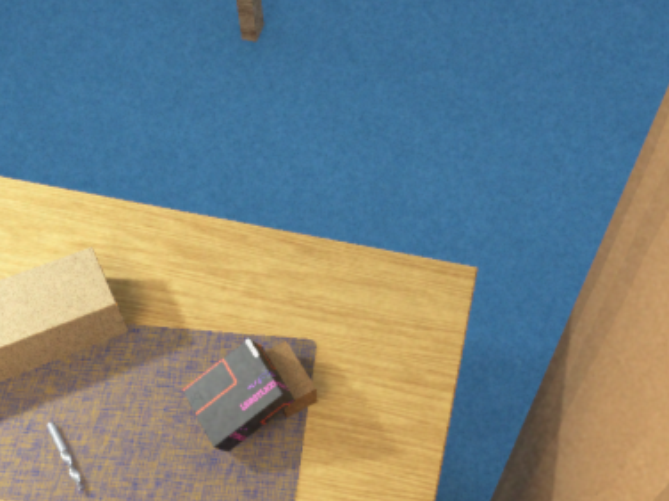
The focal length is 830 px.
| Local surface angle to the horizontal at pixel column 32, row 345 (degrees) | 89° |
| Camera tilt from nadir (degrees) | 36° |
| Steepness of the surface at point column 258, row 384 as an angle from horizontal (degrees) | 25° |
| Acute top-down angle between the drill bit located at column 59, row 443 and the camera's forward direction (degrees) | 30° |
